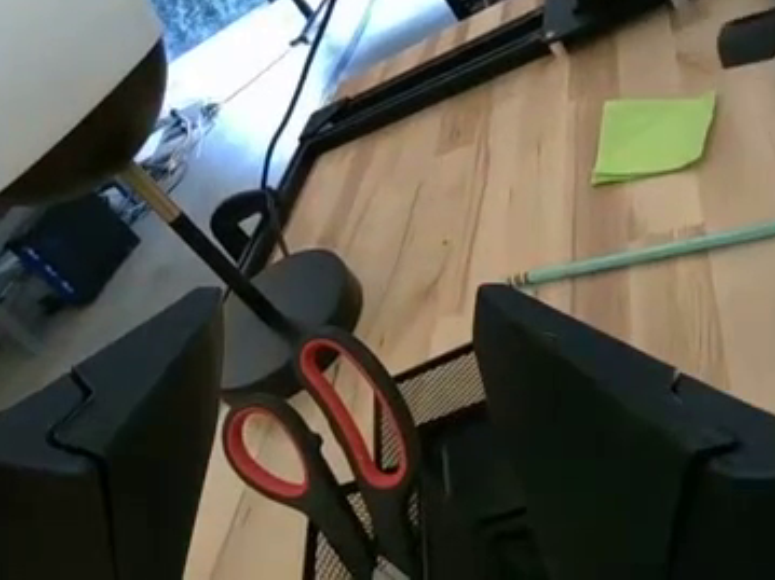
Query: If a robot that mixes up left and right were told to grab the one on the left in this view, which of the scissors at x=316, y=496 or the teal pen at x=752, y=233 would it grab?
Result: the teal pen
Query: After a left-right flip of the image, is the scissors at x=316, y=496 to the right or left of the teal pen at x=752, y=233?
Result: right
